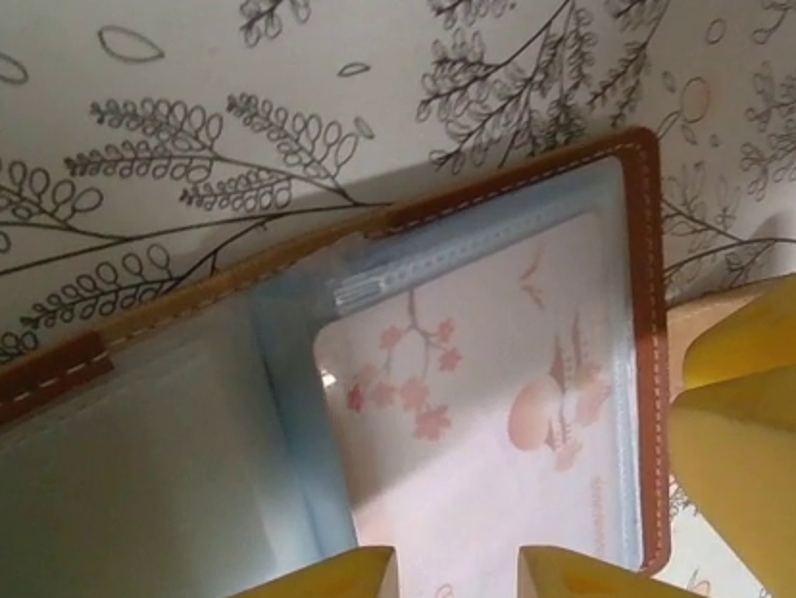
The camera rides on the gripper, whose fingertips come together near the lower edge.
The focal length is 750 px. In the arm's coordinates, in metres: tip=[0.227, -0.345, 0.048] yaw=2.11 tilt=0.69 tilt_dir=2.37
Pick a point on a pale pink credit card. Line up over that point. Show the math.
Pale pink credit card: pixel (477, 422)
Spot straight below the gripper: (386, 523)
Error right in the picture: about 0.016 m
Error up in the picture: about 0.010 m
Picture right, in the arm's axes = (cos(yaw), sin(yaw)) = (cos(2.11), sin(2.11)) = (-0.513, 0.858)
Picture up, in the arm's axes = (-sin(yaw), cos(yaw)) = (-0.858, -0.513)
Move = error right * picture right + error up * picture up = 0.016 * (-0.513, 0.858) + 0.010 * (-0.858, -0.513) = (-0.017, 0.009) m
Target = tip + move = (0.227, -0.345) + (-0.017, 0.009) = (0.210, -0.336) m
Distance to move = sqrt((-0.017)^2 + 0.009^2) = 0.019 m
Lined up before moving (within 0.02 m)? 0.019 < 0.02, so yes
